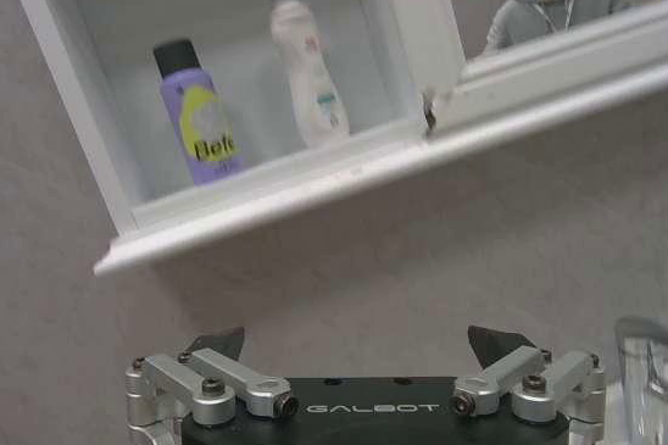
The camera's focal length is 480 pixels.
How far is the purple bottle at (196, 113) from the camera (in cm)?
33.3
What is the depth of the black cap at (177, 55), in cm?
33.2
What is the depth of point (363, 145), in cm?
35.3
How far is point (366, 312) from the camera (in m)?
0.447
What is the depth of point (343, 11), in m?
0.398
